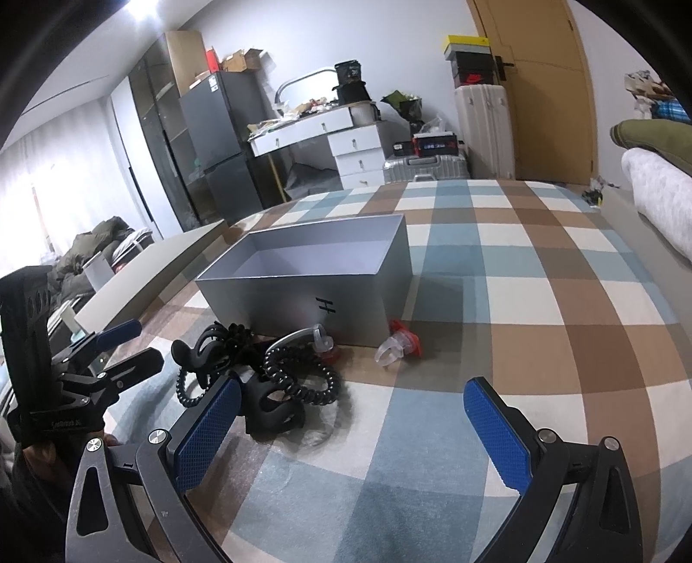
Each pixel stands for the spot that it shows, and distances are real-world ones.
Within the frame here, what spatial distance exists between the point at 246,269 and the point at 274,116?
2.35 m

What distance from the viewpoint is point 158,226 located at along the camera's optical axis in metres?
2.56

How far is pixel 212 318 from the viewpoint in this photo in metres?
0.29

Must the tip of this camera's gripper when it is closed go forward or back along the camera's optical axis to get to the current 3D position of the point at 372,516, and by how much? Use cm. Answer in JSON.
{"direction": "back", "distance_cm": 2.6}

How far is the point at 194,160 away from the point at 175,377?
2.57 m

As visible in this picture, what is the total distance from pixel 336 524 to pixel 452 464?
0.229 ft

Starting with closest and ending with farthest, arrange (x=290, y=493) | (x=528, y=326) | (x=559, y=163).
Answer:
1. (x=290, y=493)
2. (x=528, y=326)
3. (x=559, y=163)

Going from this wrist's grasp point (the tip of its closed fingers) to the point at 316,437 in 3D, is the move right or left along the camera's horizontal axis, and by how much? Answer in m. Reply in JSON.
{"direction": "left", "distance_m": 0.024}

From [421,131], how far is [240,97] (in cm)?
147.4

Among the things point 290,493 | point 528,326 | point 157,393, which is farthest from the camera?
point 157,393

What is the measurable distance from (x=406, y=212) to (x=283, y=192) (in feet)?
6.26

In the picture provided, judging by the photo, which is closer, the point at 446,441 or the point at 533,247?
the point at 446,441

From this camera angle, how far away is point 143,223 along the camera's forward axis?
248.6cm

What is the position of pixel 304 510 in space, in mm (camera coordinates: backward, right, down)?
(-111, -27, 115)

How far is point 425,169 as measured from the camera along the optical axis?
1.30m

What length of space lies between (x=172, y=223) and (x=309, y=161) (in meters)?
1.79

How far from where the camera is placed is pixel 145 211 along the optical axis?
242.5 centimetres

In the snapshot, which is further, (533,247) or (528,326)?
(533,247)

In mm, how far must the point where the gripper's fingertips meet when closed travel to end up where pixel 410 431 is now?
51

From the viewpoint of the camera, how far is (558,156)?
1.41 m

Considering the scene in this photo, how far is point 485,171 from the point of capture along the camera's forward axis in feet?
4.41

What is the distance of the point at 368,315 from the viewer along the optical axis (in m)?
0.18

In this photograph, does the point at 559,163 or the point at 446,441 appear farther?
the point at 559,163

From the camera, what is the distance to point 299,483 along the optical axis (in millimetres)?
125

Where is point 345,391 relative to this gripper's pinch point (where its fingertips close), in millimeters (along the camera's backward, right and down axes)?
(-44, -7, 25)

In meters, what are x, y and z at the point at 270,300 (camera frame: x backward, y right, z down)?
(-0.202, -0.065, 0.000)

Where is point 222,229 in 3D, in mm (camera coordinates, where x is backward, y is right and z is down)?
(-494, -275, -148)
